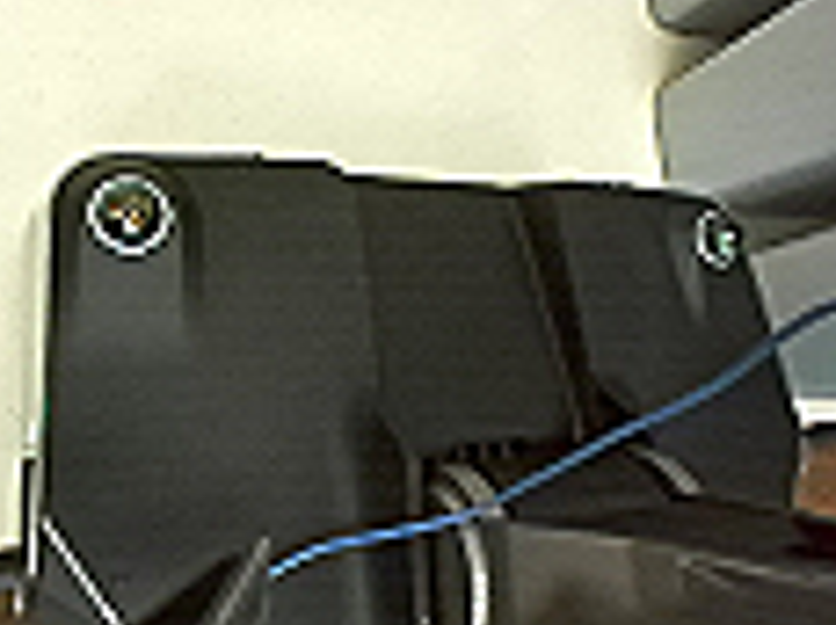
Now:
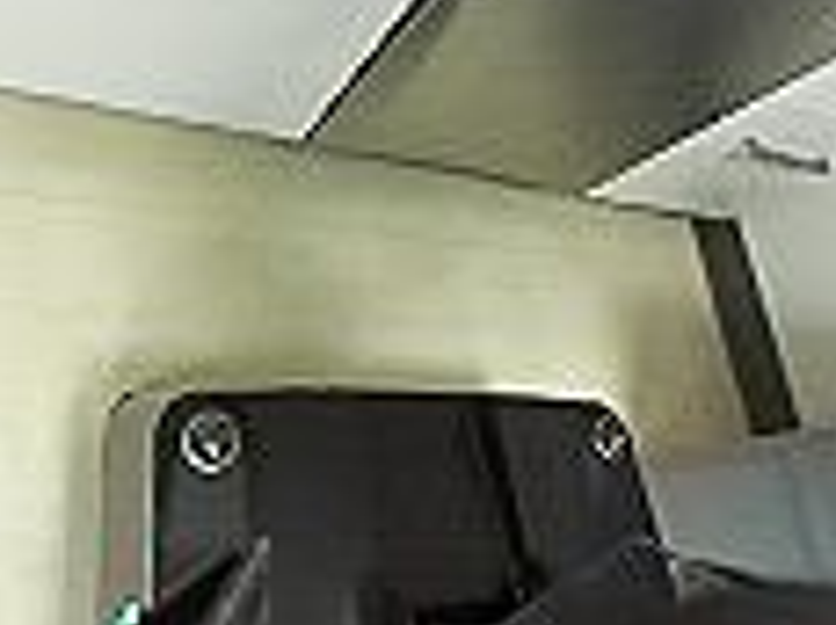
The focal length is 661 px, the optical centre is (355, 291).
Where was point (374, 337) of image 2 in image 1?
[407, 143]
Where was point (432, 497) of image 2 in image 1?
[460, 307]
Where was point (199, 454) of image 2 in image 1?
[113, 231]
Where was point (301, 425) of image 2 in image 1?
[267, 200]
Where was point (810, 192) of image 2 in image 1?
out of view
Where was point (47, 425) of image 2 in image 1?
out of view
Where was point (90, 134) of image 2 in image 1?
out of view
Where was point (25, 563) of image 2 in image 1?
out of view
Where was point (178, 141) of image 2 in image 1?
out of view
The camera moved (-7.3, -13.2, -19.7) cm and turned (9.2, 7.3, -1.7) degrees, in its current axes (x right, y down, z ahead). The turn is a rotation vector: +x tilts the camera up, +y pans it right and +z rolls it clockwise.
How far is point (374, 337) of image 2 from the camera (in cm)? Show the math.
Match in image 1: (407, 143)
Lens distortion: small
Corrected for the turn = (407, 143) rotated by (-9.2, -7.3, 1.7) degrees = (325, 252)
Disparity in y = 252 − 337 = -85 px
Pixels from centre = 252 − 291 = -39 px
Depth = (focal length × move down − pixels from centre × move ahead) / disparity = (661 × (-13.2) − (-39) × (-19.7)) / (-85) = (-8725.2 − 768.3) / (-85) = -9493.5 / (-85) = 111.7 cm
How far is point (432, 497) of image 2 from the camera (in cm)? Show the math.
Match in image 1: (460, 307)
Lens distortion: small
Corrected for the turn = (460, 307) rotated by (-9.2, -7.3, 1.7) degrees = (374, 416)
Disparity in y = 416 − 497 = -81 px
Pixels from centre = 416 − 291 = 125 px
Depth = (focal length × move down − pixels from centre × move ahead) / disparity = (661 × (-13.2) − 125 × (-19.7)) / (-81) = (-8725.2 − (-2462.5)) / (-81) = -6262.7 / (-81) = 77.3 cm
